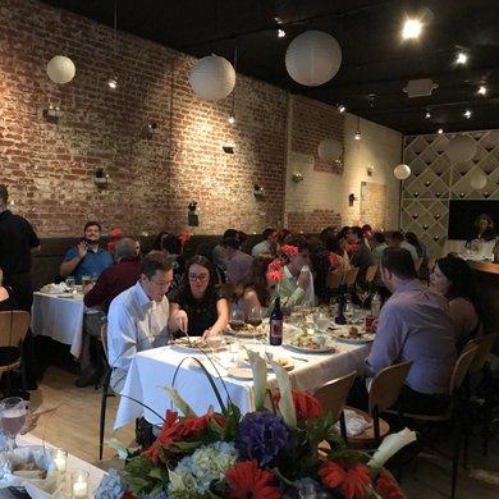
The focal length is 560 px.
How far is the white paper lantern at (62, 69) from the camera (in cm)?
592.6
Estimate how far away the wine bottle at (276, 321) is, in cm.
355.1
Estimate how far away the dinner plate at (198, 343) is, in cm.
334.2
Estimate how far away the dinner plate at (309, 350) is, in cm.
341.6
